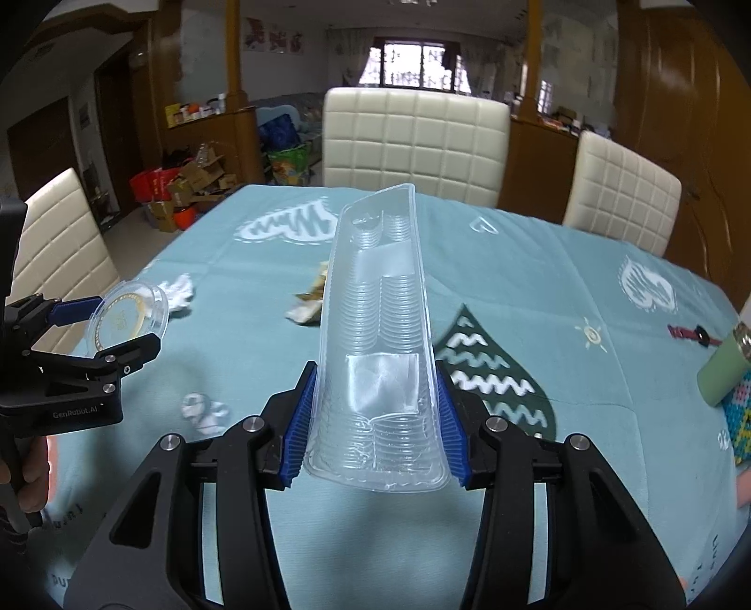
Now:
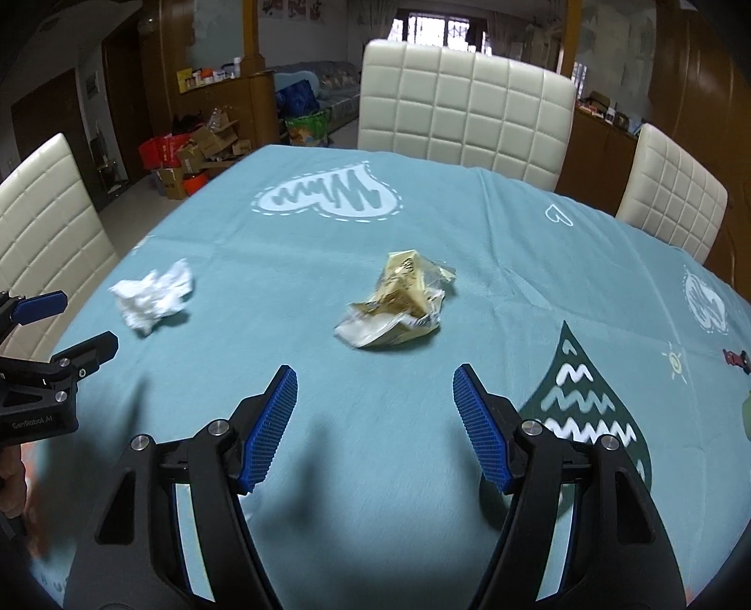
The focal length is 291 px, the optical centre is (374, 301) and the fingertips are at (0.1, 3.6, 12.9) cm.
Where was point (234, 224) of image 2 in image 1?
[221, 250]
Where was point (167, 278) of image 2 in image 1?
[175, 287]
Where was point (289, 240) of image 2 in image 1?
[262, 260]
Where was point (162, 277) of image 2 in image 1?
[171, 285]
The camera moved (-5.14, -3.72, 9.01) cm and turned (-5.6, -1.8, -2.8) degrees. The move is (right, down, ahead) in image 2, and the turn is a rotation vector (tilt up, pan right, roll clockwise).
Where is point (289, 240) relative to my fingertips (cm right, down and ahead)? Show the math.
Match in image 1: (262, 260)
Lens distortion: too large to triangulate
Depth by eye ≈ 25.3 cm
Right of the camera ≈ -7.8 cm
Down from the camera ≈ -5.5 cm
From the fingertips = (right, down, depth) - fingertips = (-7.8, -5.5, 25.3) - (0.1, 3.6, 12.9) = (-7.9, -9.1, 12.4) cm
Would the fingertips close on that exact spot? no
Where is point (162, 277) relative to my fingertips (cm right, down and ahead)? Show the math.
Match in image 1: (171, 285)
Lens distortion: noticeable, but triangulation still works here
Corrected for the turn = (171, 285) rotated by (5.6, 1.8, 2.8) degrees = (184, 247)
Disparity in y = 247 - 277 = -30 px
Pixels from centre = 247 - 301 = -54 px
Depth = (focal length × move down - pixels from centre × move ahead) / disparity = (291 × (-3.72) - (-54) × 9.01) / (-30) = (-1082.52 - (-486.54)) / (-30) = -595.98 / (-30) = 19.9 cm
Right of the camera ≈ -18.2 cm
Down from the camera ≈ -2.0 cm
From the fingertips = (right, down, depth) - fingertips = (-18.2, -2.0, 19.9) - (0.1, 3.6, 12.9) = (-18.3, -5.6, 7.0) cm
Would the fingertips close on that exact spot? no
